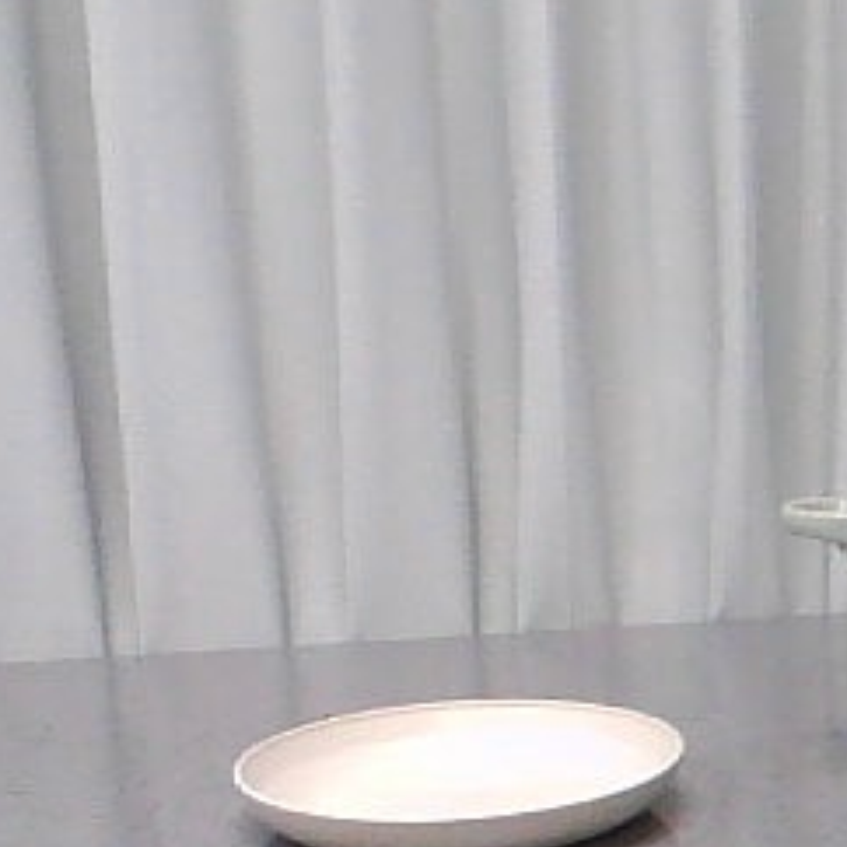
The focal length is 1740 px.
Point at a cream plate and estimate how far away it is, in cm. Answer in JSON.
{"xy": [460, 771], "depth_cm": 78.7}
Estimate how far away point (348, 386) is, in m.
1.12
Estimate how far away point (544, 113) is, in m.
1.08
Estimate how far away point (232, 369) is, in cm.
112.2
